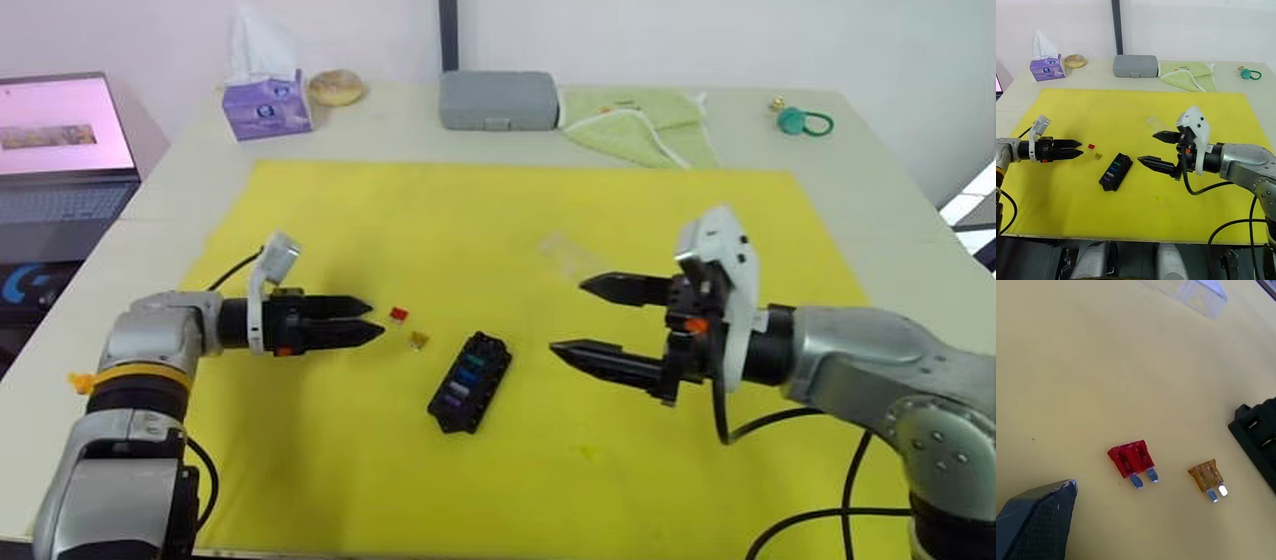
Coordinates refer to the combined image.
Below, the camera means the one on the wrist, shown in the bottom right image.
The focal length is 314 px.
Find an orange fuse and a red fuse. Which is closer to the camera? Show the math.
Orange fuse: at (1208, 478), depth ≈ 14.7 cm
Red fuse: at (1133, 459), depth ≈ 12.5 cm
Depths: 12.5 < 14.7
Closer to the camera: red fuse
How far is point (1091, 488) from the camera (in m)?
0.109
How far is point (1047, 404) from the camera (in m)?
0.120
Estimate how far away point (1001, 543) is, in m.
0.061
